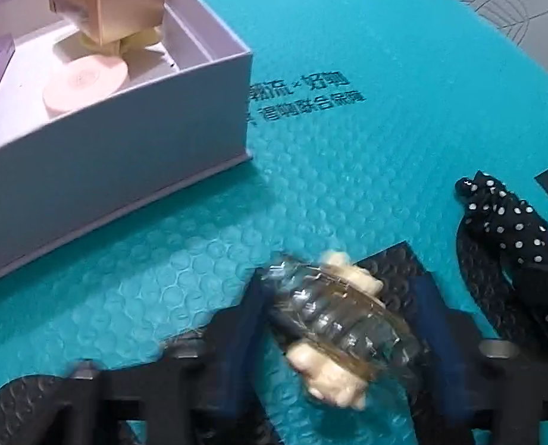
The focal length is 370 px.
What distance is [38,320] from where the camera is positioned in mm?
121

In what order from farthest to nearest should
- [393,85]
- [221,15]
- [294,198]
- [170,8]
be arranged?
[221,15] > [393,85] > [170,8] > [294,198]

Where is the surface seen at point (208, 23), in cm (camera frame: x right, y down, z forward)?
(-3.4, -9.0, 14.9)

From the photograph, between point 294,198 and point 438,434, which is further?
point 294,198

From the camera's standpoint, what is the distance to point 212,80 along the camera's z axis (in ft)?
0.417

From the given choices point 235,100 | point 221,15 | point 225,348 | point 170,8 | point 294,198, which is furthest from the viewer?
point 221,15

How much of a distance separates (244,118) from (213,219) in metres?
0.045

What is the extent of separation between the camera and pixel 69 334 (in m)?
0.121

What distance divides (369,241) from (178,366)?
102 mm

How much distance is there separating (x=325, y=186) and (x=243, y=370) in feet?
0.345

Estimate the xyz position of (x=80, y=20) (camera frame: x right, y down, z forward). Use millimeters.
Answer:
(-122, -113, 171)

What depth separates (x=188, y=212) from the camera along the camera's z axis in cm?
15.5

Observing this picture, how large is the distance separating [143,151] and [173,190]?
2.8 centimetres

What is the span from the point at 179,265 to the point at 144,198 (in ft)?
0.114

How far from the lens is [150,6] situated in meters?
0.175

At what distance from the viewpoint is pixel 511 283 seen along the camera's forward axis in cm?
14.5

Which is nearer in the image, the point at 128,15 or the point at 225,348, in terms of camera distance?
the point at 225,348

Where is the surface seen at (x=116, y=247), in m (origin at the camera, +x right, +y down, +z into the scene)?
(-0.066, 0.011, 0.142)

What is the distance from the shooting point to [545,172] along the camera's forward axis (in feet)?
0.622

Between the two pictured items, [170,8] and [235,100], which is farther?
[170,8]

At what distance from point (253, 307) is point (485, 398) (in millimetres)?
66

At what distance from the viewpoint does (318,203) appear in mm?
163

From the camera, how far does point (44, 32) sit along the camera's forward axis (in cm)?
22.7
